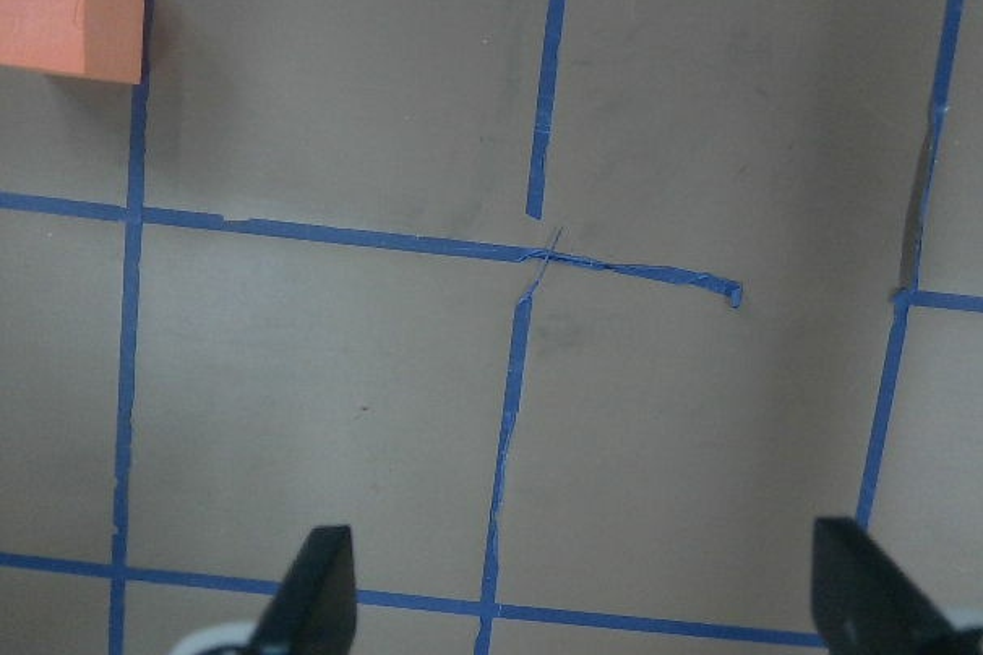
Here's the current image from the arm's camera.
Prompt: how far forward must the claw go to be level with the orange block located at <70, 5>
(in cm)
Response: 25 cm

Prompt: The gripper needs to line up with the orange block located at <70, 5>; what side-to-side move does that take? (in cm)
Response: 25 cm to the left

Prompt: As viewed from the wrist camera, by how much is the orange block located at <70, 5> above or below the gripper's line? (in cm)
Response: 17 cm up

